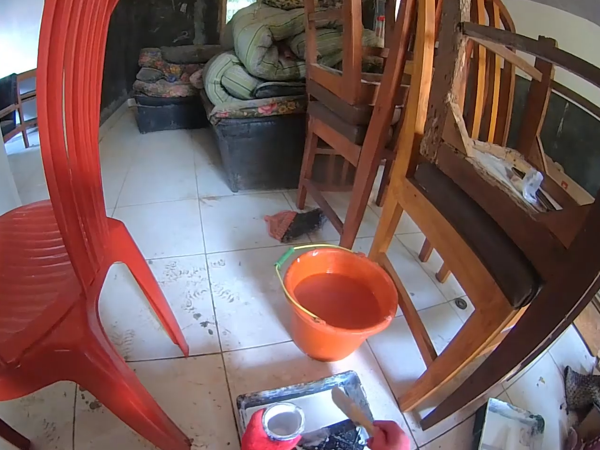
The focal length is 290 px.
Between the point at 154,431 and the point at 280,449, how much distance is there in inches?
8.08

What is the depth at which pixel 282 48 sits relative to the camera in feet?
3.63

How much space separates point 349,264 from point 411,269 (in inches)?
18.41

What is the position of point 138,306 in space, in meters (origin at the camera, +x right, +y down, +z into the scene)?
(-0.468, 0.231, 0.729)

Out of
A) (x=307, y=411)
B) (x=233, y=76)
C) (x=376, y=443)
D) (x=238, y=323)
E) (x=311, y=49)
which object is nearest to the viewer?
(x=376, y=443)

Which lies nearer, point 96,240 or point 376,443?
point 96,240

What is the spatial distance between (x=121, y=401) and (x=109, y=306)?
0.54m

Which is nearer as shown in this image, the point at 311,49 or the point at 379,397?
the point at 379,397

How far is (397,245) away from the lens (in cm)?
115.9

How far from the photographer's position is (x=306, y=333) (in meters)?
0.69

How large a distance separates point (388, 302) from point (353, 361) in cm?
19.1

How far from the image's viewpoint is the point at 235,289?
85.3 cm

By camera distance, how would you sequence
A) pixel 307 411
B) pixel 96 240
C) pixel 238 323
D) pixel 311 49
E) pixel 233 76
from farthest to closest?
1. pixel 233 76
2. pixel 311 49
3. pixel 238 323
4. pixel 307 411
5. pixel 96 240

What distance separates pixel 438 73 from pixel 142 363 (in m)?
0.95

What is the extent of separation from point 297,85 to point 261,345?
987 millimetres

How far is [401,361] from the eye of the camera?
710mm

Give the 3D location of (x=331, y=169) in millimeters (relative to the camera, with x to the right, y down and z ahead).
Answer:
(155, -266, 1379)

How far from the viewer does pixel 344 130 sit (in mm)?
835

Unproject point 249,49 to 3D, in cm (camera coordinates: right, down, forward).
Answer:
(-18.1, -74.0, 104.7)

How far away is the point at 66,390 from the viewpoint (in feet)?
1.45

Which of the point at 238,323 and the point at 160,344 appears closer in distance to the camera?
the point at 160,344

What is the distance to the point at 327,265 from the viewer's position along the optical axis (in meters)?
0.71

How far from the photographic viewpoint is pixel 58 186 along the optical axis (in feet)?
0.62
